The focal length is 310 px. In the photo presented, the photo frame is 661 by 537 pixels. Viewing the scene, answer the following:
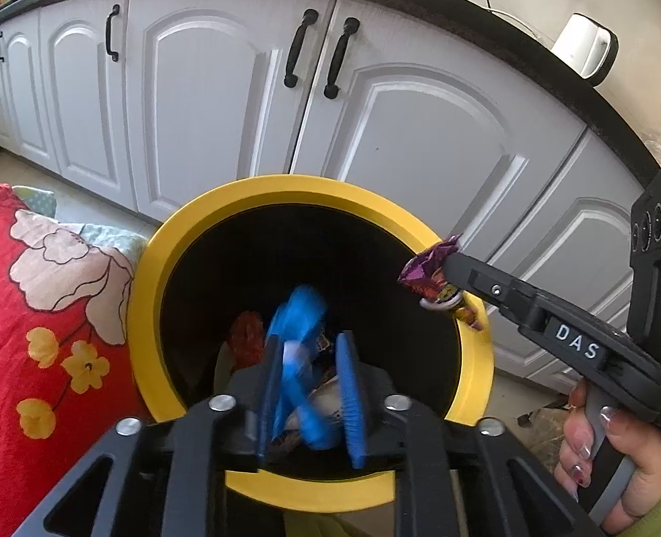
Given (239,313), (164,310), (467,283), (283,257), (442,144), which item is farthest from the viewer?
(442,144)

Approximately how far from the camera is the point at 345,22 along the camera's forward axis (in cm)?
31.5

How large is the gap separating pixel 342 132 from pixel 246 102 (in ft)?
0.547

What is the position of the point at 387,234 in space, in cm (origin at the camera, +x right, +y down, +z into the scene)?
(5.6, -3.4, 30.0)

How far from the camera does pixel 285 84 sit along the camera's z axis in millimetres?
402

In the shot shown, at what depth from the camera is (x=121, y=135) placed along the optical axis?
541 mm

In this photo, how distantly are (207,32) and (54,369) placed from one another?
50.7cm

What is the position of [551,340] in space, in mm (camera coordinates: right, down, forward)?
(92, 29, 101)

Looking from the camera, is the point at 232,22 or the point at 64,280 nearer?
the point at 64,280

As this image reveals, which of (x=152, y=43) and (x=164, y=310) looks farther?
(x=152, y=43)

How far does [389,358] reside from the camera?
13.22 inches

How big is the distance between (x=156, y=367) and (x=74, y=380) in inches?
2.23

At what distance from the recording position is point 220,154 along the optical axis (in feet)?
1.727

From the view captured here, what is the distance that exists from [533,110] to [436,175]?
0.619 ft

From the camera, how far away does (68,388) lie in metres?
0.087

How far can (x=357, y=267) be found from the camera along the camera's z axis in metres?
0.334

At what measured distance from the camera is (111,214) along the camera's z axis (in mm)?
755

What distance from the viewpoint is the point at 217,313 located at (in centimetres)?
32.0

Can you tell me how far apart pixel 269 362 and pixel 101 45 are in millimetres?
725

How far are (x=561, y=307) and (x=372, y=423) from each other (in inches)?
3.55

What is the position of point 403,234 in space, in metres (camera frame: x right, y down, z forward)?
(0.071, -0.033, 0.293)

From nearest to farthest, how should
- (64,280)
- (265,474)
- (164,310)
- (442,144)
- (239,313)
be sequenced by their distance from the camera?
(64,280) < (265,474) < (164,310) < (239,313) < (442,144)
